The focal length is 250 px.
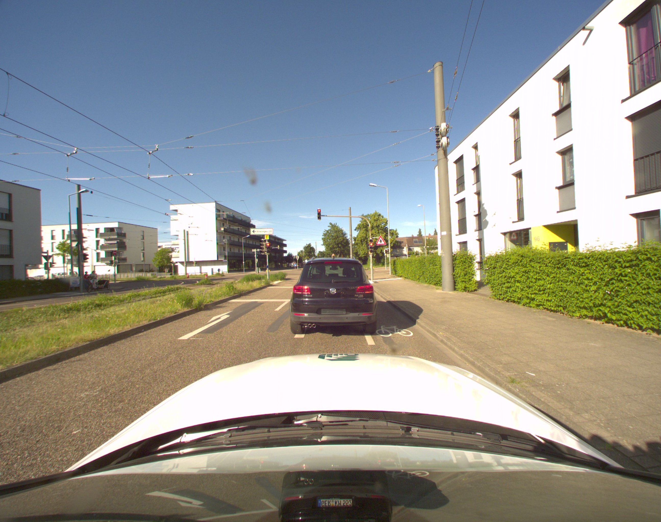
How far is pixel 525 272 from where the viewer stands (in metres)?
6.84

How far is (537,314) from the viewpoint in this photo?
5.83 metres

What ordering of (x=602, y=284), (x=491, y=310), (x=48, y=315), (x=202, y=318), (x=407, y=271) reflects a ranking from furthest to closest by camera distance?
(x=407, y=271) > (x=48, y=315) > (x=202, y=318) > (x=491, y=310) > (x=602, y=284)

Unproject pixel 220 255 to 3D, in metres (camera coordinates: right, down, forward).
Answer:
(-26.44, -0.86, 56.92)

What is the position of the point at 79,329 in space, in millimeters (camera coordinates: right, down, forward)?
(-5982, 1618, 5781)

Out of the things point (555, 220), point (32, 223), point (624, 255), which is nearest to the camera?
point (624, 255)

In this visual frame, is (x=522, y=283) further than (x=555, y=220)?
No

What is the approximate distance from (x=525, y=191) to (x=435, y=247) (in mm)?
52786

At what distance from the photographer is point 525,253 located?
6708 millimetres

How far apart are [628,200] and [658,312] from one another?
5.39m

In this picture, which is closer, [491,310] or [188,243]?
[491,310]

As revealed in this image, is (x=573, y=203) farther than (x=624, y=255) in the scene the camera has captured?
Yes

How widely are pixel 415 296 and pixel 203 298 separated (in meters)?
7.94

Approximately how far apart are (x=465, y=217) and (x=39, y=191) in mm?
35821

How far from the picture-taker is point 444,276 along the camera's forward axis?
423 inches

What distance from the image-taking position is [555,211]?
9722mm

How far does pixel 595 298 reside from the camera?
199 inches

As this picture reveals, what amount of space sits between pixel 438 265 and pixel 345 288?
29.8ft

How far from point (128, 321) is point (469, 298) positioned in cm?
998

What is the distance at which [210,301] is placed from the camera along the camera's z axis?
30.8 ft

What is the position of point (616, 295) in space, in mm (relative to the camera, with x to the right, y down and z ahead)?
(5280, 664, 4639)

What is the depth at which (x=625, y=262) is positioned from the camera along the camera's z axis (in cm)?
445

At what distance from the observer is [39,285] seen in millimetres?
18727
